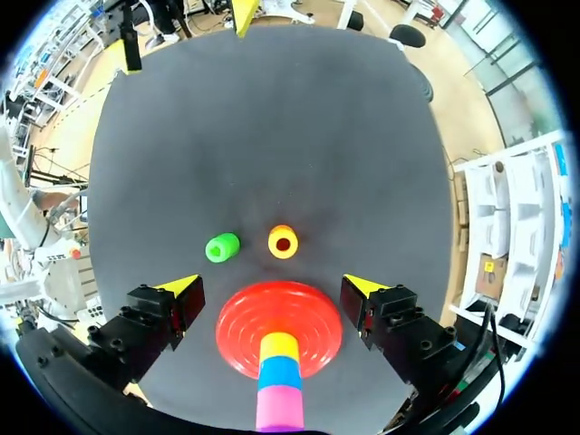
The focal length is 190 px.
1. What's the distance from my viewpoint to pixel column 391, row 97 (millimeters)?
~232 mm
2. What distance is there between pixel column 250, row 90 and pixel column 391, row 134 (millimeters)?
~215 mm
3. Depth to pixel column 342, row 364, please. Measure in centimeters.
~21.6 cm
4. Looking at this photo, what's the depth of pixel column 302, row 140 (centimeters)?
~23.2 cm
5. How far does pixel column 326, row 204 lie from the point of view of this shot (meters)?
~0.227 m
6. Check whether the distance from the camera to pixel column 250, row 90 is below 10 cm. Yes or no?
No
